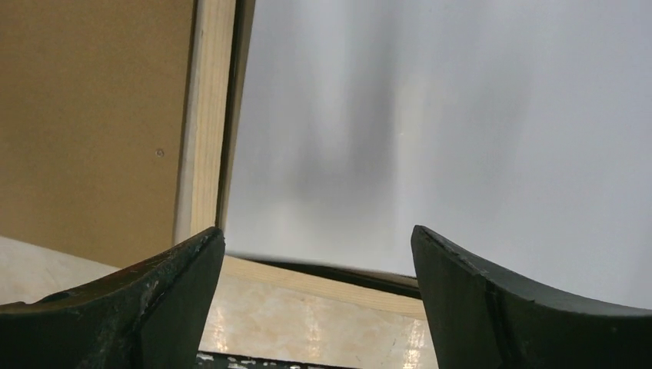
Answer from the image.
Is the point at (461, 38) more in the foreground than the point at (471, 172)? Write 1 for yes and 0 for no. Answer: 1
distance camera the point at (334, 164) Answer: About 19.8 cm.
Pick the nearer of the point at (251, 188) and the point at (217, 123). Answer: The point at (217, 123).
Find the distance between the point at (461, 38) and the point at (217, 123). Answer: About 13.2 cm.
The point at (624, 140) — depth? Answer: About 17.8 cm.
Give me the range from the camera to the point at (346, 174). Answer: About 20.0 cm.
